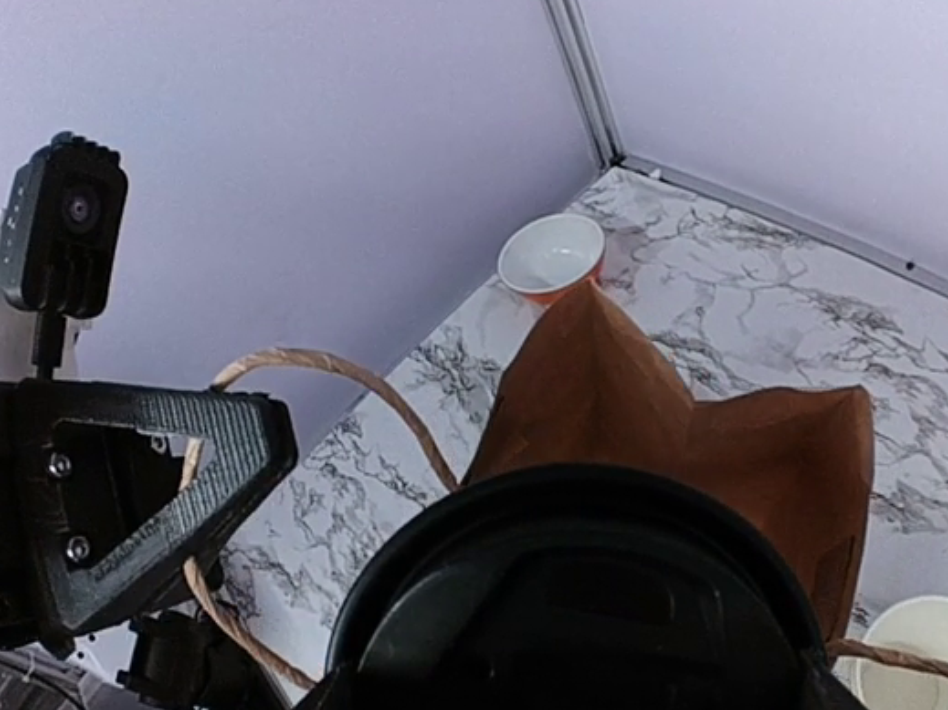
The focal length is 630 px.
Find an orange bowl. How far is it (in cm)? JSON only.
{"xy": [554, 252], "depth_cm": 69.4}
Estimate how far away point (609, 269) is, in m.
0.695
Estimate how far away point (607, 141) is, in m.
0.822
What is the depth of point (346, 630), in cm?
9.3
